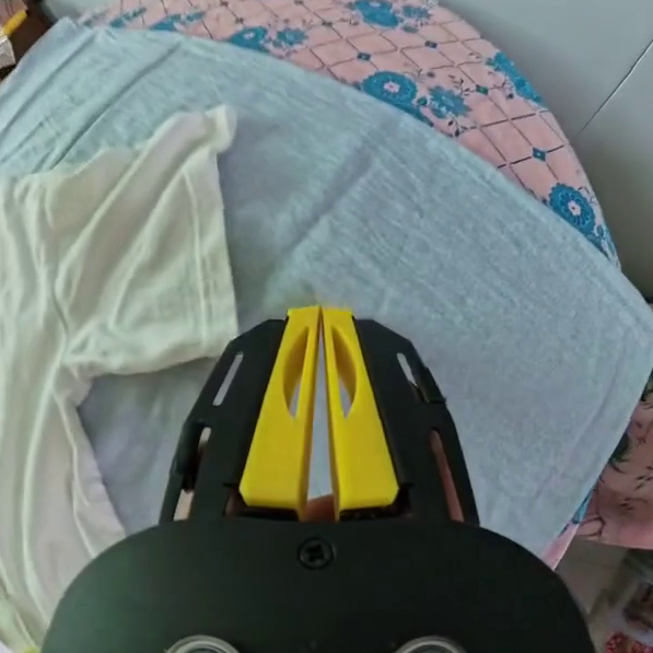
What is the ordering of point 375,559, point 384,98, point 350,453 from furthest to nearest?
1. point 384,98
2. point 350,453
3. point 375,559

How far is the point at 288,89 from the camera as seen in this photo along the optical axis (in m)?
0.271

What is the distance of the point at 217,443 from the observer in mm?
68

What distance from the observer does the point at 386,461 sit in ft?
0.219

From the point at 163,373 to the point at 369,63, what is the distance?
397 millimetres

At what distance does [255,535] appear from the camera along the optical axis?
0.155ft

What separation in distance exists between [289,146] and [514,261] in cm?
22.9

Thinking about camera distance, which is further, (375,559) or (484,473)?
(484,473)

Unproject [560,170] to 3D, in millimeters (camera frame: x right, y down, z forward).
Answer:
(257, -168, 250)

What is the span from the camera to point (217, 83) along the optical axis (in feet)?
0.919

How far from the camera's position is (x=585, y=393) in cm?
20.8

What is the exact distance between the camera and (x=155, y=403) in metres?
0.229

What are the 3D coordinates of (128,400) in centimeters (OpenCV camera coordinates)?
(-17.3, 6.6, 23.0)

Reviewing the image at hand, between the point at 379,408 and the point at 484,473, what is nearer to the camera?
the point at 379,408

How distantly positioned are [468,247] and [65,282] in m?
0.400

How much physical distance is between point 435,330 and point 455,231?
0.088 meters

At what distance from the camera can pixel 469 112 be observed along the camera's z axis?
10.36 inches

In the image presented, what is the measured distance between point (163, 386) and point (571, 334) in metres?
0.353

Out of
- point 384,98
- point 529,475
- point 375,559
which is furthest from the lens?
point 384,98

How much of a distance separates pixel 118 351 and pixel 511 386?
1.098 ft

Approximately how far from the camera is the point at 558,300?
22.4 cm

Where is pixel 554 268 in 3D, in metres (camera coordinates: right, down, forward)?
(0.205, -0.051, 0.229)
